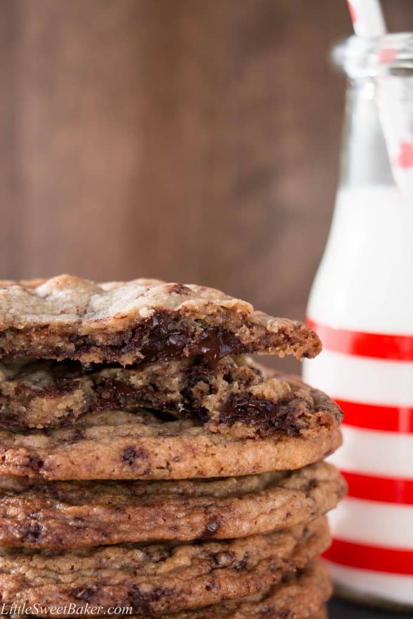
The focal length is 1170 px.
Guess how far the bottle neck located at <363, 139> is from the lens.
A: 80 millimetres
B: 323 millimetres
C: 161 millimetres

B

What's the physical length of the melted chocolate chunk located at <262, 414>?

17 millimetres

